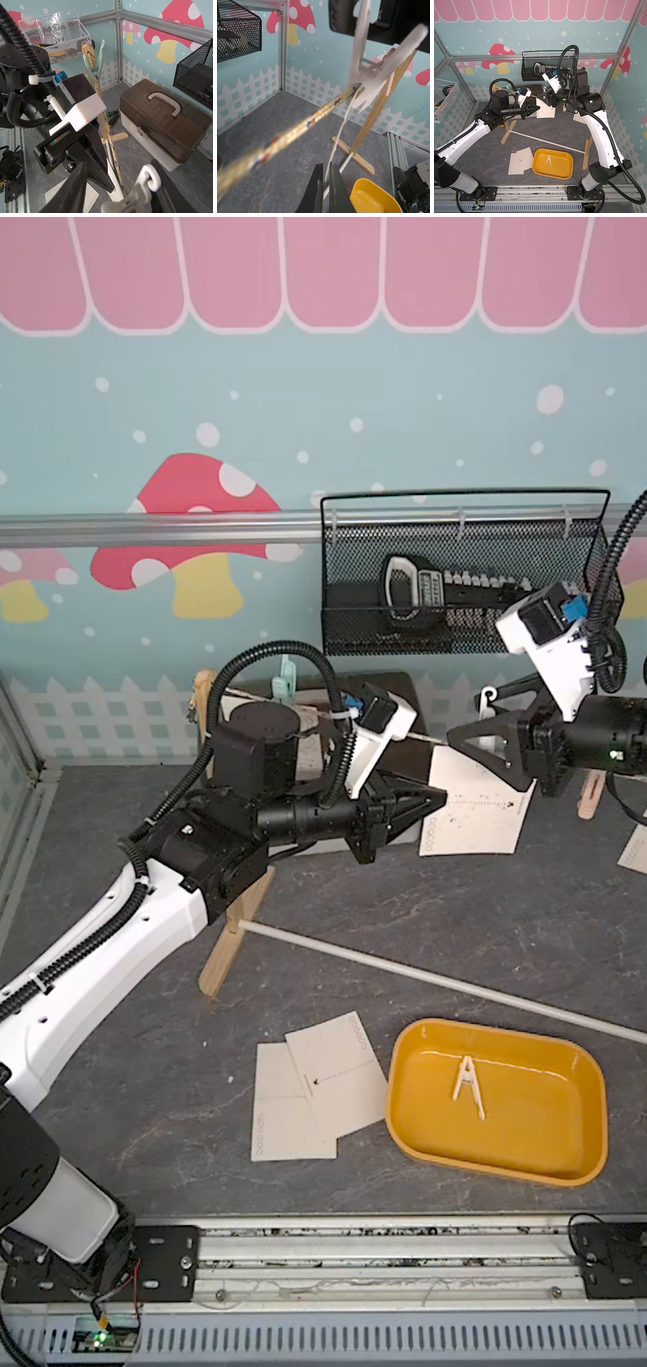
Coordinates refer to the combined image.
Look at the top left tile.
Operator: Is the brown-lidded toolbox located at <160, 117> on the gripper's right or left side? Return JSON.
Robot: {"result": "right"}
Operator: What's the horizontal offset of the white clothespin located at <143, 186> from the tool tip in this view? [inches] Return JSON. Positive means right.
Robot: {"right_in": 0.6}
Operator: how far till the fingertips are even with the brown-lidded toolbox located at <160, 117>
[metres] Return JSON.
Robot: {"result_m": 0.298}
